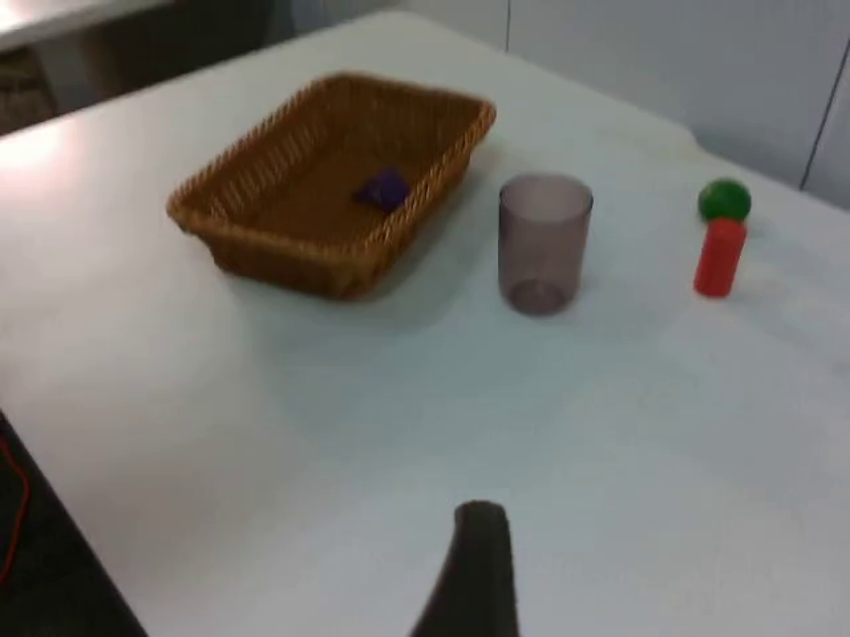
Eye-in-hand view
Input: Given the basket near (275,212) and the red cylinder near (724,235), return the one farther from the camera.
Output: The more distant is the basket.
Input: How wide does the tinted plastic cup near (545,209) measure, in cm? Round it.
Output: I'd put it at 6 centimetres.
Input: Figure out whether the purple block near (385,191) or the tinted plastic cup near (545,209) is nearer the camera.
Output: The tinted plastic cup is closer.
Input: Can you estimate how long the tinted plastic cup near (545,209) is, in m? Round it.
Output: Roughly 0.11 metres at its longest.
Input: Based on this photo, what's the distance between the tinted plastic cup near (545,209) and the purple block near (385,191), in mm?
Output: Estimated: 175 millimetres.
